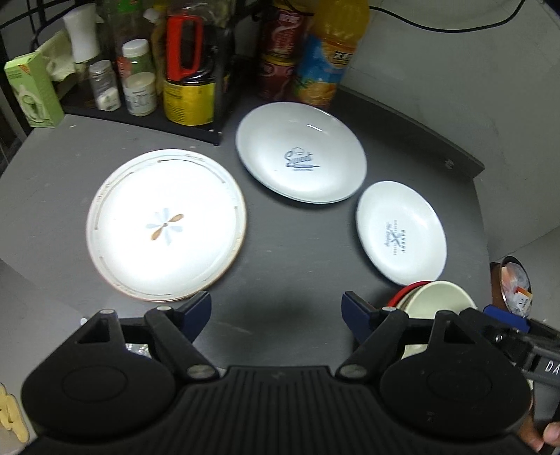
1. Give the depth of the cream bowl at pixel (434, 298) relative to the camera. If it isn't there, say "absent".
The depth is 25.1 centimeters.
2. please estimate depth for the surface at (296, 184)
Estimated at 37.4 centimeters.
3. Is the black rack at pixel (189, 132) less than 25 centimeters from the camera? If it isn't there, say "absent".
nope
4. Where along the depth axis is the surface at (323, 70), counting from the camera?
Approximately 34.5 centimeters.
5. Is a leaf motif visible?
yep
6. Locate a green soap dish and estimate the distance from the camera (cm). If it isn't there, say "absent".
absent
